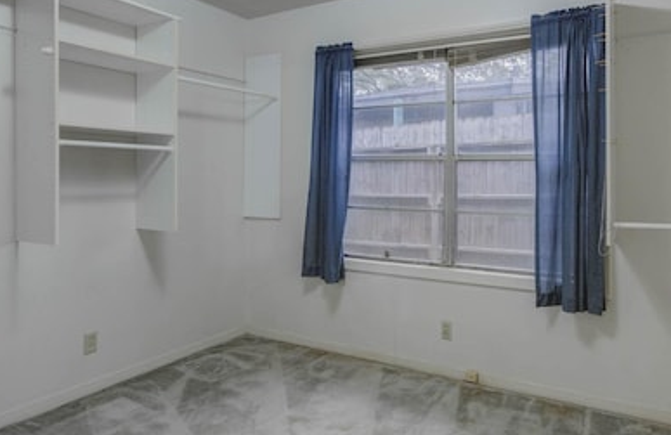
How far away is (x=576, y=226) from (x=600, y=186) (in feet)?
0.79

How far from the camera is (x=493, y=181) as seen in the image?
283cm

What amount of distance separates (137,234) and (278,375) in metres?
1.26

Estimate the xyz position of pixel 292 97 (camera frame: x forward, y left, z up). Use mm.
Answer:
(3615, 308, 913)

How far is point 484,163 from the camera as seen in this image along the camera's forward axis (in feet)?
9.36

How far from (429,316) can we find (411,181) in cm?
88

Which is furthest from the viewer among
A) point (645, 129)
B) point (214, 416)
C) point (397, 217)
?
point (397, 217)

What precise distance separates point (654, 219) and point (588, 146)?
1.65ft

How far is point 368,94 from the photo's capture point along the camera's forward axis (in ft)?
10.9

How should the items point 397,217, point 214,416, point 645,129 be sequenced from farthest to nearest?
point 397,217 → point 214,416 → point 645,129

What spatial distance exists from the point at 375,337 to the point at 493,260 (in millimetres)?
990

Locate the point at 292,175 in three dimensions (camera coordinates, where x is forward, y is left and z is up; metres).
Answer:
(3.67, 0.30, 0.33)

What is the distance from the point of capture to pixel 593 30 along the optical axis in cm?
226

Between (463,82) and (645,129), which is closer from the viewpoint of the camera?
(645,129)

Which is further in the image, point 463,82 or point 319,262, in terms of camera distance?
point 319,262

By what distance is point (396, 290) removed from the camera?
10.6 ft

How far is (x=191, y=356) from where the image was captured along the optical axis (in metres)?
3.60

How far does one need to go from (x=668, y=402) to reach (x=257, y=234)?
9.49 ft

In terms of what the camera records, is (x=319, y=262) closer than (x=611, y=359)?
No

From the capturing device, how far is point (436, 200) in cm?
308

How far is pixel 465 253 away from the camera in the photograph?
2984 mm

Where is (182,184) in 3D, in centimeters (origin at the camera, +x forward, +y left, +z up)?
(351, 104, 25)

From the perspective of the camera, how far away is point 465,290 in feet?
9.61
